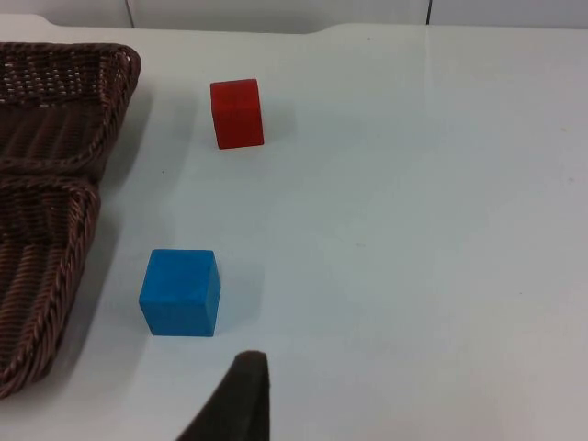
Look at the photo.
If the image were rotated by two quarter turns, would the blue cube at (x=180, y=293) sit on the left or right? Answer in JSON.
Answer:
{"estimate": "right"}
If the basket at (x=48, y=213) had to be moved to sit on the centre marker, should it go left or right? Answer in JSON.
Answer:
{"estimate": "right"}
